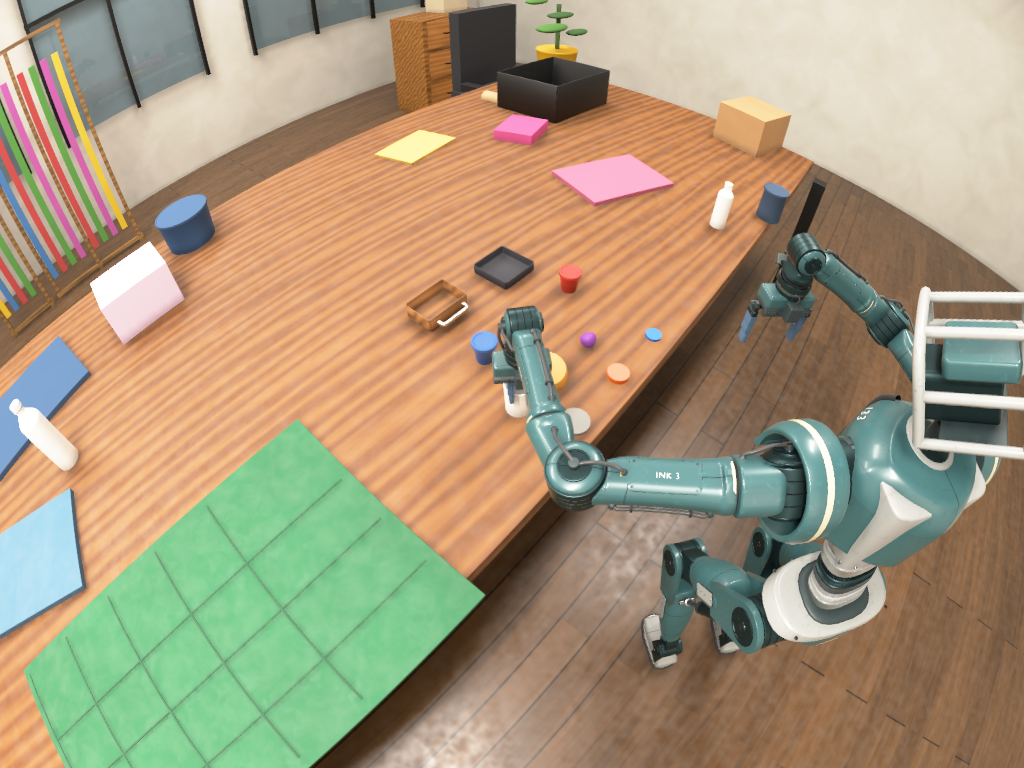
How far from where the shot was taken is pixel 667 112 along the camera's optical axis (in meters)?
2.37

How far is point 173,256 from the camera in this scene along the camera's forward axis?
155.5cm

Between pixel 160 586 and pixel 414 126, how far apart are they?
2.17 metres

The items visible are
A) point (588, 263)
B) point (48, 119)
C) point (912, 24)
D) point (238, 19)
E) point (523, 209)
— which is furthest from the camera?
point (238, 19)

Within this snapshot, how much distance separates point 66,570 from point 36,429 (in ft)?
1.19

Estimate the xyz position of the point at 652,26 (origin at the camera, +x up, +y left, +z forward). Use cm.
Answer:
(366.4, -144.0, 407.0)

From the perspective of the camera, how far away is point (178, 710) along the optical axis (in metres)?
0.66

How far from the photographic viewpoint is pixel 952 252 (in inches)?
124.64

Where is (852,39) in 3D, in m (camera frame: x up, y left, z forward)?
(2.981, -2.946, 2.875)

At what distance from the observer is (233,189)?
3.44m

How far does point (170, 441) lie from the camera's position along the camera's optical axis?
41.61 inches

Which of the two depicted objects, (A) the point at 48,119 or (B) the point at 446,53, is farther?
(B) the point at 446,53

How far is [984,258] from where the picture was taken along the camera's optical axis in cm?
309.0

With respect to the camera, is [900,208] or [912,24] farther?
[900,208]

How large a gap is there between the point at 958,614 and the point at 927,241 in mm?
3383

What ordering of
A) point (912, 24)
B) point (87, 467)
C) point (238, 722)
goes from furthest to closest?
point (912, 24)
point (87, 467)
point (238, 722)

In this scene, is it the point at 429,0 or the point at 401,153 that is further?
the point at 429,0

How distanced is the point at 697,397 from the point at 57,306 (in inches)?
170.52

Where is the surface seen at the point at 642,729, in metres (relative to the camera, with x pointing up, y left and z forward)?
(-1.114, -0.421, 1.306)

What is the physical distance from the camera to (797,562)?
82.8cm

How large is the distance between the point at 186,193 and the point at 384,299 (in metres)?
3.55

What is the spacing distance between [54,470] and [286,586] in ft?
2.86

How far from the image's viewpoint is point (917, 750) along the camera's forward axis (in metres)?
1.08
